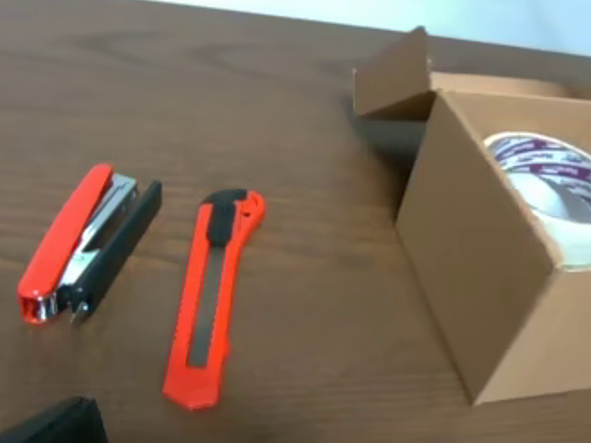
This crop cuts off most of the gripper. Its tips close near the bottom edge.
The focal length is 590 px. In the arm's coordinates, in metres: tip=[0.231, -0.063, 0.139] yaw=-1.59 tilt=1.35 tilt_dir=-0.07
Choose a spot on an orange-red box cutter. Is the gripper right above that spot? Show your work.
Orange-red box cutter: at (231, 213)
Where the gripper would land: below the image
Error right in the image ~ -0.051 m
Error up in the image ~ 0.215 m
Image right, in the arm's axes = (cos(yaw), sin(yaw)) = (cos(-1.59), sin(-1.59)) = (-0.019, -1.000)
Image up, in the arm's axes = (-sin(yaw), cos(yaw)) = (1.000, -0.019)
Move = error right * image right + error up * image up = -0.051 * (-0.019, -1.000) + 0.215 * (1.000, -0.019) = (0.216, 0.047) m
Goal = tip + move = (0.231, -0.063) + (0.216, 0.047) = (0.447, -0.016) m
Length of the move = sqrt(0.216**2 + 0.047**2) = 0.221 m
Lined up (within 0.02 m)? 0.221 >= 0.02, so no
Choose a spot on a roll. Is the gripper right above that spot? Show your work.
Roll: at (575, 195)
Where the gripper would land: below the image
Error right in the image ~ 0.138 m
Error up in the image ~ 0.219 m
Image right, in the arm's axes = (cos(yaw), sin(yaw)) = (cos(-1.59), sin(-1.59)) = (-0.019, -1.000)
Image up, in the arm's axes = (-sin(yaw), cos(yaw)) = (1.000, -0.019)
Move = error right * image right + error up * image up = 0.138 * (-0.019, -1.000) + 0.219 * (1.000, -0.019) = (0.216, -0.142) m
Goal = tip + move = (0.231, -0.063) + (0.216, -0.142) = (0.447, -0.205) m
Length of the move = sqrt(0.216**2 + (-0.142)**2) = 0.258 m
Lined up (within 0.02 m)? 0.258 >= 0.02, so no
